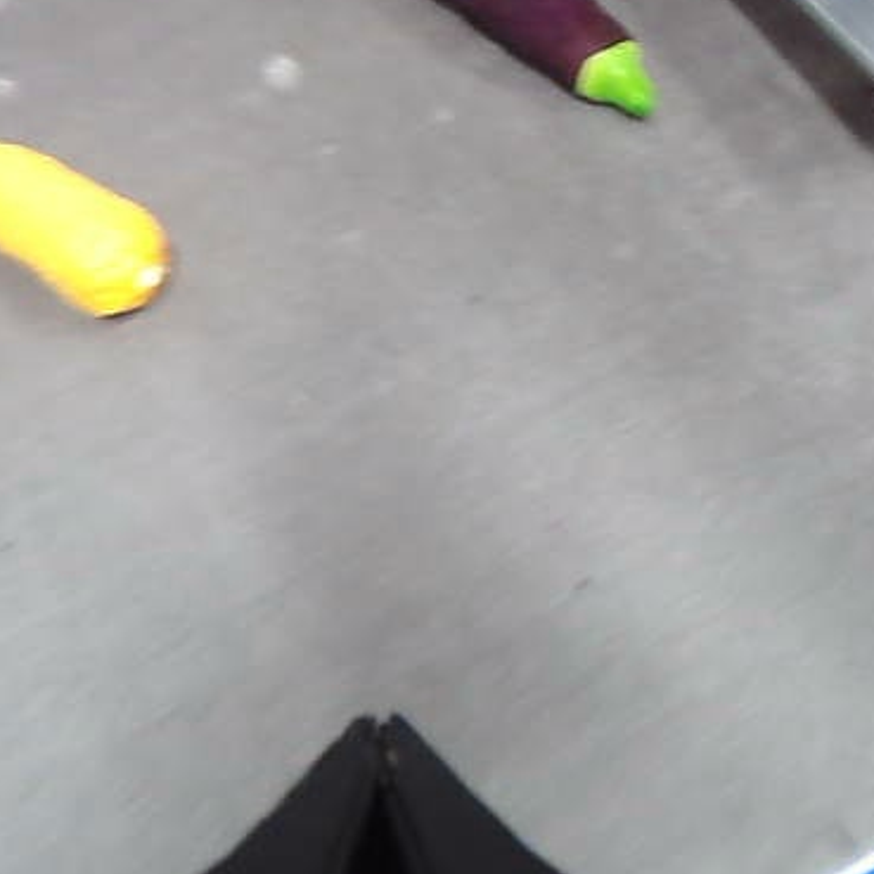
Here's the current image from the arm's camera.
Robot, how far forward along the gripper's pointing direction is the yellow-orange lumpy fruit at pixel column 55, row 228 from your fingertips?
36.6 centimetres.
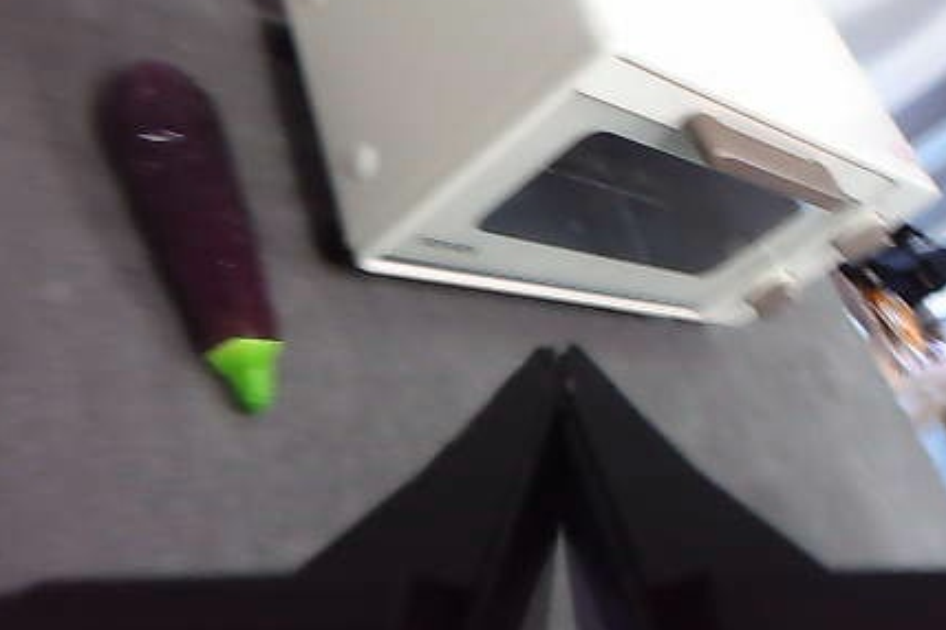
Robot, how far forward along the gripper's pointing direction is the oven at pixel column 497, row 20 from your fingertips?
33.6 centimetres.
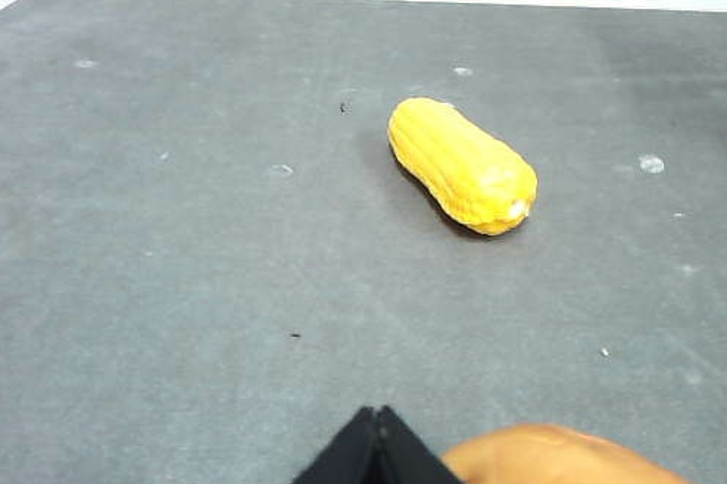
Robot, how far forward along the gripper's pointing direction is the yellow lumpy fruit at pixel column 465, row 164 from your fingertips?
23.8 centimetres.
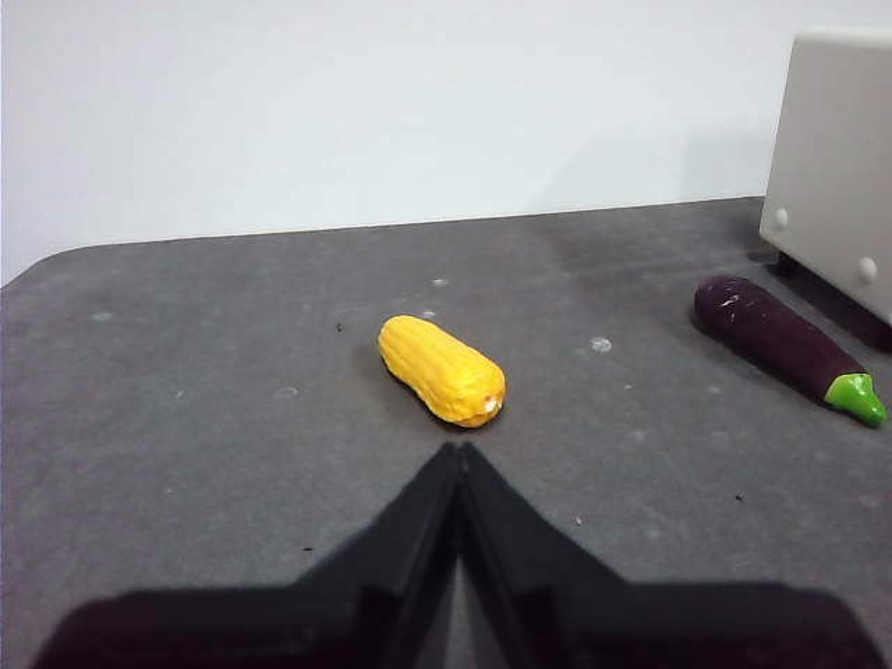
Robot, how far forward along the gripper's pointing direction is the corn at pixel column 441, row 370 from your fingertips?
24.5 centimetres.
